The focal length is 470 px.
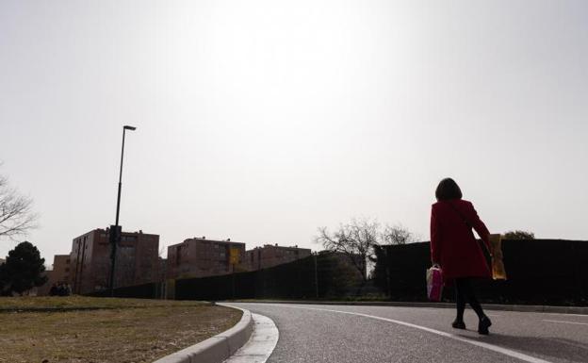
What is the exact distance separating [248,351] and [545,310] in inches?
353

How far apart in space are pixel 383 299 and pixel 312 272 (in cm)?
681

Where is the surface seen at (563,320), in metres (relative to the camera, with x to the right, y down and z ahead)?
(4.46, 2.29, 7.71)

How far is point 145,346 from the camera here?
4.41 metres

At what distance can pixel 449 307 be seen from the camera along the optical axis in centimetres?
1302

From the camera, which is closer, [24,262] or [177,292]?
[177,292]

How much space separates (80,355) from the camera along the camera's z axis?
393 centimetres

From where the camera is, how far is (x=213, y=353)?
13.9 feet

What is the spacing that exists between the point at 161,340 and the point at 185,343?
392 millimetres

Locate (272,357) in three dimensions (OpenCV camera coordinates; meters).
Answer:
(-0.20, 1.70, 4.49)

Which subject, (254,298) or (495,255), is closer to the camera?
(495,255)

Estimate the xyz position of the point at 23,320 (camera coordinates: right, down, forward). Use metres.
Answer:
(-5.68, 2.91, 9.77)

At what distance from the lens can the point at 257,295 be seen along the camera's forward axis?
3266cm

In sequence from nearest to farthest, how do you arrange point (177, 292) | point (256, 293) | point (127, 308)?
point (127, 308) < point (256, 293) < point (177, 292)

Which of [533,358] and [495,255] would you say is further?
[495,255]

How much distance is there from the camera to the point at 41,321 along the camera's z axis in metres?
9.12

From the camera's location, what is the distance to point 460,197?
6.22 metres

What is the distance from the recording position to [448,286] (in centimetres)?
1539

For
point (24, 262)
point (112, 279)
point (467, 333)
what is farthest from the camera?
point (24, 262)

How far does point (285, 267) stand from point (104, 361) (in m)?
24.8

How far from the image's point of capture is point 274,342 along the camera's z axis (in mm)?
5652

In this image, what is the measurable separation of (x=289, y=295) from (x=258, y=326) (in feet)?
63.9

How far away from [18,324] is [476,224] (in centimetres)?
808
